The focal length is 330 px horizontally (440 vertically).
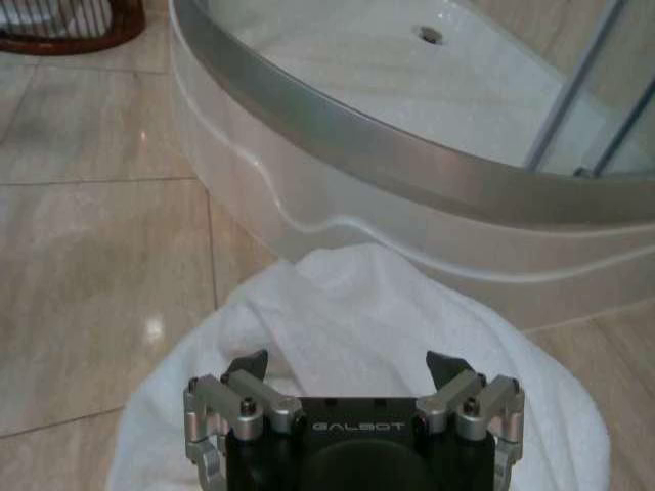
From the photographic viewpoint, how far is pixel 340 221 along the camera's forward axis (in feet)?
1.298

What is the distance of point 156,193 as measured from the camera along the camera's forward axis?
0.484 meters

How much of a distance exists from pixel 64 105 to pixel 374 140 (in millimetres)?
565

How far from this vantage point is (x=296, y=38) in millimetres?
688

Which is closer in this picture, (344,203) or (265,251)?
(344,203)

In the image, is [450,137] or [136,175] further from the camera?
[450,137]

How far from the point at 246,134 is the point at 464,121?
1.394 feet

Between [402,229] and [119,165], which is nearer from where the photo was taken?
[402,229]

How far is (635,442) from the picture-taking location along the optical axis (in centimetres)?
39.6

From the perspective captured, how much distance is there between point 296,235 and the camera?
42.5cm

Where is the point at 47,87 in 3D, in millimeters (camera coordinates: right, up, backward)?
(-508, 222, -601)

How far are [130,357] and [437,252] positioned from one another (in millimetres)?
335

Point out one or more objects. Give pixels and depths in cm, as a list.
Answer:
- towel (357, 327): 25.8 cm
- glossy floor tiles (102, 265): 39.7 cm

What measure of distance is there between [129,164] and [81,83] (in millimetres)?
236

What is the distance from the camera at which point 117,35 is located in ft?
2.377

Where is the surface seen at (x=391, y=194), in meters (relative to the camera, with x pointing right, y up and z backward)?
(0.066, 0.046, -0.359)

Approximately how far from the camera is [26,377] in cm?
31.1

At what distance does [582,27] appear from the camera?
671mm
